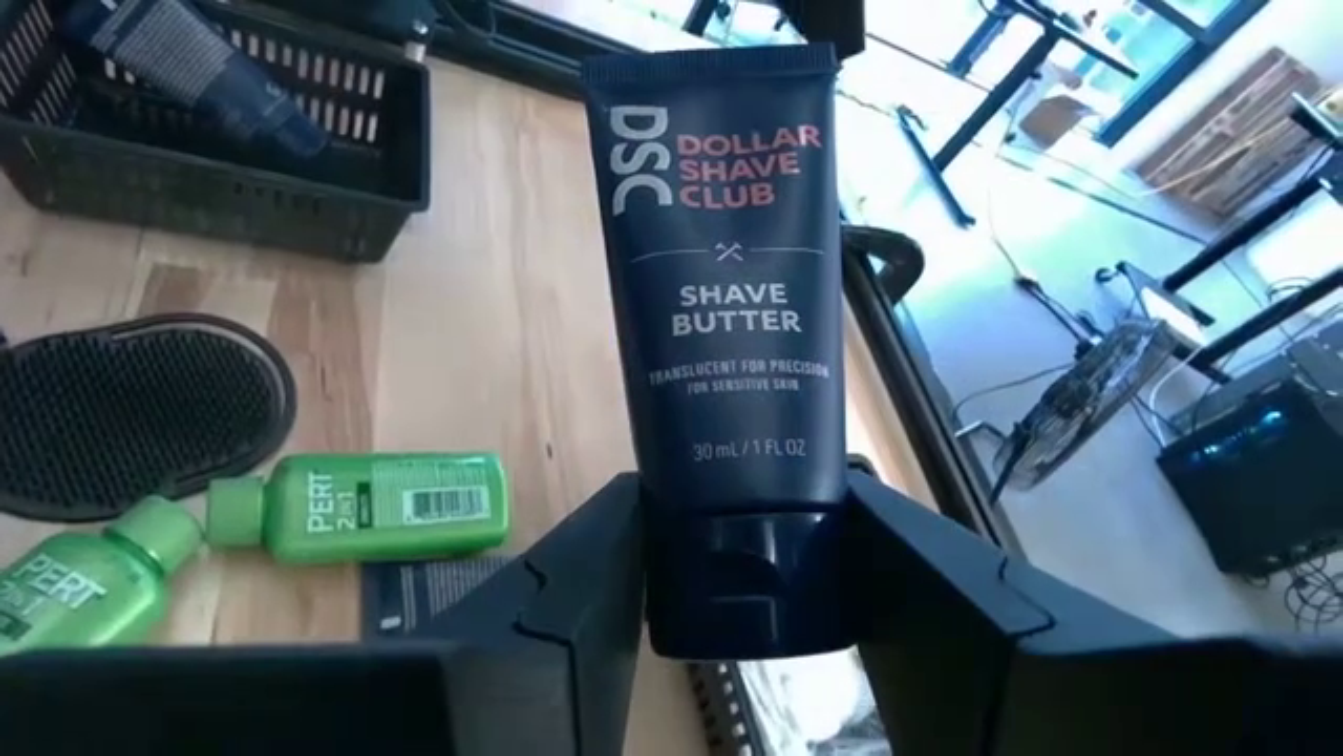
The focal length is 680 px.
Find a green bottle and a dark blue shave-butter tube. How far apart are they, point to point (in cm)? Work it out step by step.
Green bottle: at (347, 507), depth: about 23.1 cm
Dark blue shave-butter tube: at (710, 118), depth: about 8.4 cm
Gap across the image: about 14.1 cm
Depth gap = 23.1 - 8.4 = 14.7 cm
Straight-line distance = sqrt(gap across the image^2 + depth gap^2) = sqrt(14.1^2 + 14.7^2) = 20.4 cm
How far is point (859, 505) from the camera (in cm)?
9.2
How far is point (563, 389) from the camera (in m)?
0.34
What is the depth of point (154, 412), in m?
0.24
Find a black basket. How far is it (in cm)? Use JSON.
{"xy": [114, 156], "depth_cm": 24.6}
